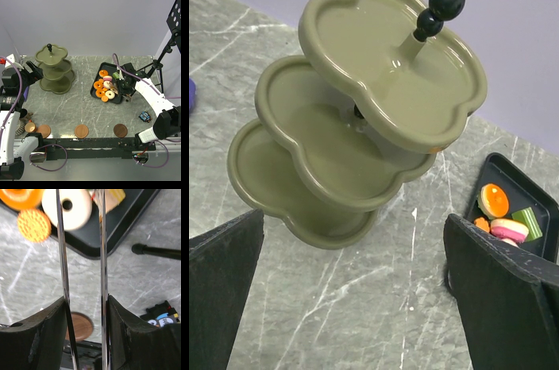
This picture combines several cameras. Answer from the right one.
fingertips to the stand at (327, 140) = 23.2 cm
